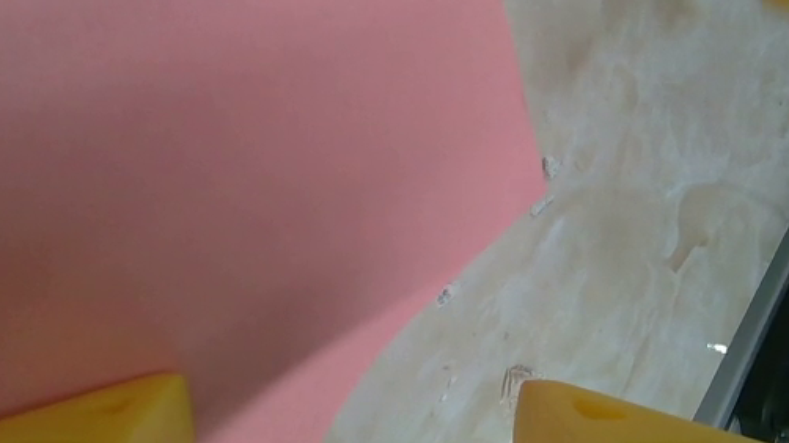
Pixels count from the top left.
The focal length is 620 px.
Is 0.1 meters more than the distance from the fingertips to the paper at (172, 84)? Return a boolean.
True
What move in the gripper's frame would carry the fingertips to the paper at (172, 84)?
0.027 meters left; 0.045 meters up; 0.019 meters forward
